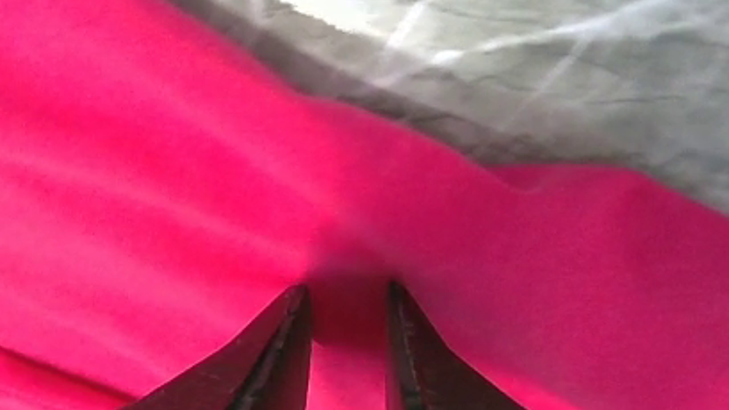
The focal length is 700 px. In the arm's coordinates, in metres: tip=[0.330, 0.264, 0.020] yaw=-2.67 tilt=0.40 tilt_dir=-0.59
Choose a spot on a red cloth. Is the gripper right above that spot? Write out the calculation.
Red cloth: at (38, 163)
Going straight down, the gripper lands at: (346, 304)
Gap right in the image ≈ -0.061 m
Gap up in the image ≈ 0.031 m
Image right, in the arm's axes = (cos(yaw), sin(yaw)) = (cos(-2.67), sin(-2.67)) = (-0.891, -0.454)
Image up, in the arm's axes = (-sin(yaw), cos(yaw)) = (0.454, -0.891)
Move = gap right · image right + gap up · image up = -0.061 · (-0.891, -0.454) + 0.031 · (0.454, -0.891) = (0.068, 0.000) m
Goal = tip + move = (0.330, 0.264) + (0.068, 0.000) = (0.398, 0.264) m
Distance to move = √(0.068² + 0.000²) = 0.068 m
Lined up (within 0.02 m)? 0.068 ≥ 0.02, so no
